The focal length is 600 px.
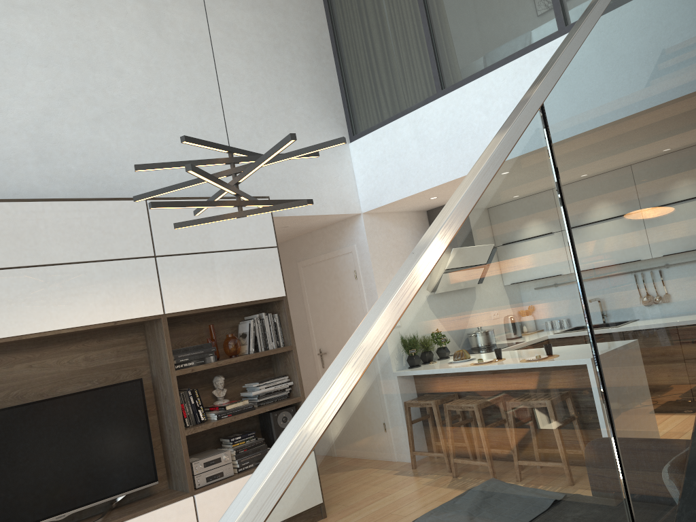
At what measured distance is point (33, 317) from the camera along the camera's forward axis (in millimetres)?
3467

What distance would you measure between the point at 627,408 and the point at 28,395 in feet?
12.0

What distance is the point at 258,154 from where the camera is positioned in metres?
2.91

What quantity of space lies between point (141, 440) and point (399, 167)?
3102mm

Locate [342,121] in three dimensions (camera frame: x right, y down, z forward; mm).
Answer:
(-50, -1369, 5909)

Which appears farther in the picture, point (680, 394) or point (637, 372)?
point (680, 394)

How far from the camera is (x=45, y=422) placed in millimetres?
3583

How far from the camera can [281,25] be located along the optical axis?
5614 millimetres

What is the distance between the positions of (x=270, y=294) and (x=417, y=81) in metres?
2.29

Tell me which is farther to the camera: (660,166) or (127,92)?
(127,92)

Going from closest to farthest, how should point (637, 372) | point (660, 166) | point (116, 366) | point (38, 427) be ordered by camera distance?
point (637, 372), point (660, 166), point (38, 427), point (116, 366)

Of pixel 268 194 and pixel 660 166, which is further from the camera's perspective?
pixel 268 194

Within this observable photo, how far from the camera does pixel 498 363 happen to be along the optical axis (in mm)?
777

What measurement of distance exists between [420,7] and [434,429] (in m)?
5.07

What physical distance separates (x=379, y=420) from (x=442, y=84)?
15.7ft

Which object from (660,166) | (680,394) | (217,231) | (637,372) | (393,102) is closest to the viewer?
(637,372)

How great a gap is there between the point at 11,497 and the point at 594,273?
358cm

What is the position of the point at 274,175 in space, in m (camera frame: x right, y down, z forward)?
(-0.64, -0.75, 5.23)

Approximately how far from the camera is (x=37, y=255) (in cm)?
354

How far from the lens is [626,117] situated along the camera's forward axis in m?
1.20

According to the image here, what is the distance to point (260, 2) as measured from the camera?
550 cm

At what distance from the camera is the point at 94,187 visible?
4187 millimetres

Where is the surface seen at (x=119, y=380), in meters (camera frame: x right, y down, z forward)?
(-1.53, 0.80, 4.04)
